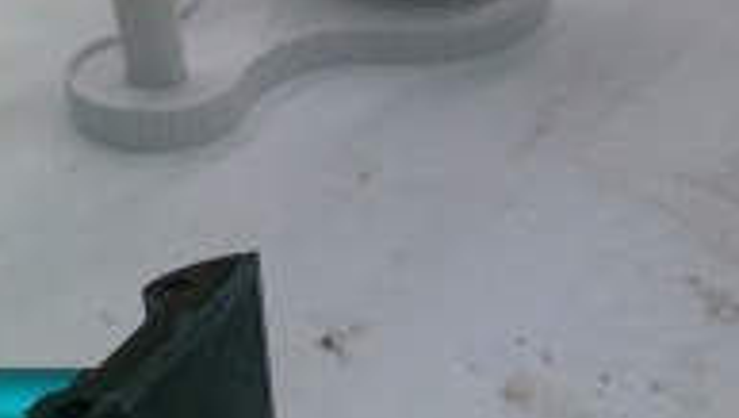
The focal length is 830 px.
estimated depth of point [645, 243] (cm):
26.1
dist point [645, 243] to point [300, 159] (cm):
11.8
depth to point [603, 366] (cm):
21.8
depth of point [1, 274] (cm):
23.9
